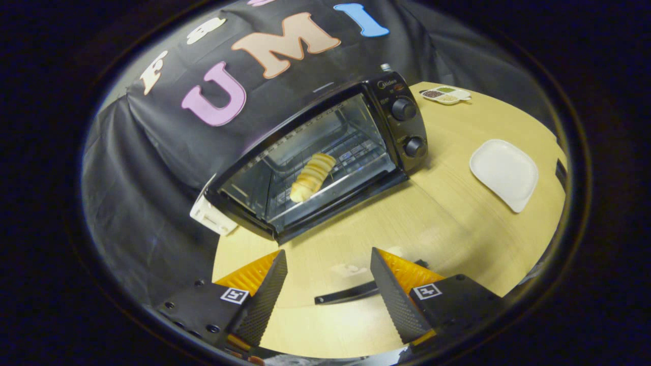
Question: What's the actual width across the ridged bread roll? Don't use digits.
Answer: four centimetres

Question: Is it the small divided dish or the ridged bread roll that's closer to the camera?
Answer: the ridged bread roll

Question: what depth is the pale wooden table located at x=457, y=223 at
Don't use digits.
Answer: eighteen centimetres

